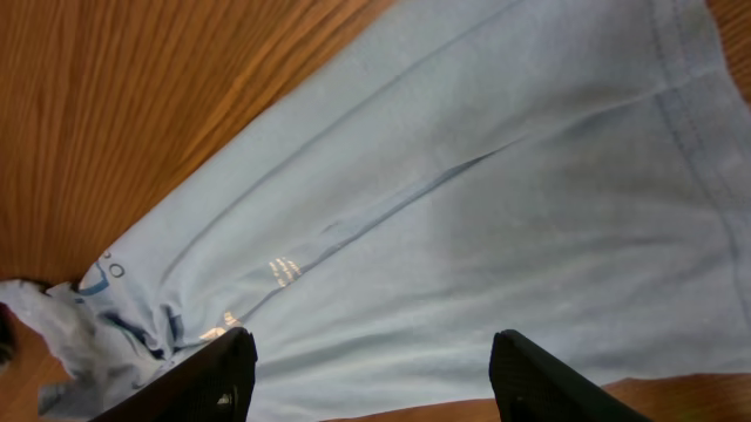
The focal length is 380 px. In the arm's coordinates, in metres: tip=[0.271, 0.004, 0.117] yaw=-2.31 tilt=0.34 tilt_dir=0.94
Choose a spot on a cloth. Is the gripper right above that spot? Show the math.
Cloth: pixel (488, 185)
Spot straight below the gripper: (453, 175)
Error right in the image: about 0.018 m
Error up in the image: about -0.004 m
Image right, in the arm's axes = (cos(yaw), sin(yaw)) = (cos(-2.31), sin(-2.31)) = (-0.674, -0.739)
Image up, in the arm's axes = (-sin(yaw), cos(yaw)) = (0.739, -0.674)
Move = error right * image right + error up * image up = 0.018 * (-0.674, -0.739) + (-0.004) * (0.739, -0.674) = (-0.015, -0.011) m
Target = tip + move = (0.271, 0.004) + (-0.015, -0.011) = (0.256, -0.007) m
Length of the move = sqrt((-0.015)^2 + (-0.011)^2) = 0.019 m
Lined up (within 0.02 m)? 0.019 < 0.02, so yes
